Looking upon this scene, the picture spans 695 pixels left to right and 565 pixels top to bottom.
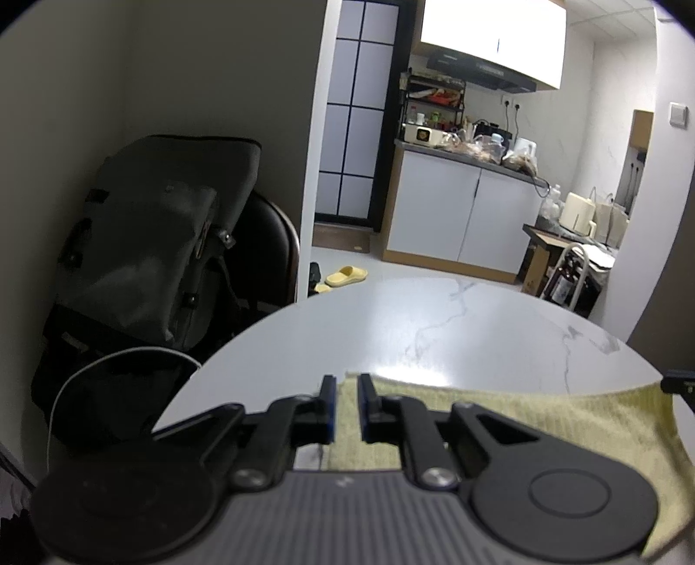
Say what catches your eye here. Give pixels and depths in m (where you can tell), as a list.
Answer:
- dark grey bag (160,243): 0.450 m
- white cable (140,349)

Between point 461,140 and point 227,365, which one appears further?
point 461,140

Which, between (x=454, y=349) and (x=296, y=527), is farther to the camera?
(x=454, y=349)

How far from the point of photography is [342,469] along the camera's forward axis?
0.164 meters

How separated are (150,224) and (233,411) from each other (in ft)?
1.587

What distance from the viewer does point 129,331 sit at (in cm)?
42.6

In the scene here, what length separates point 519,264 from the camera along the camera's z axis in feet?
6.517

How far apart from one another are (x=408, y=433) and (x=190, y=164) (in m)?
0.585

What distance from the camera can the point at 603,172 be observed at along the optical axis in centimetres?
164.9

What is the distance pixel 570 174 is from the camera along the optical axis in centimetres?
201.3

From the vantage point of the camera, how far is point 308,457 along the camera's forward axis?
0.555 ft

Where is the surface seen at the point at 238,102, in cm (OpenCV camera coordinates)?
(-22.1, -42.6, 54.4)

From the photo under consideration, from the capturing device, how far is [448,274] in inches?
80.67

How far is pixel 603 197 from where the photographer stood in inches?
66.15

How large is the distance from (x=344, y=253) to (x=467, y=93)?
1.498 metres

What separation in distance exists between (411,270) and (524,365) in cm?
180.2

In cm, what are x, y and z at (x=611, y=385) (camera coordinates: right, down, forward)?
(28.5, 8.3, 24.8)

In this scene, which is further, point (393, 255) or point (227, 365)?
point (393, 255)
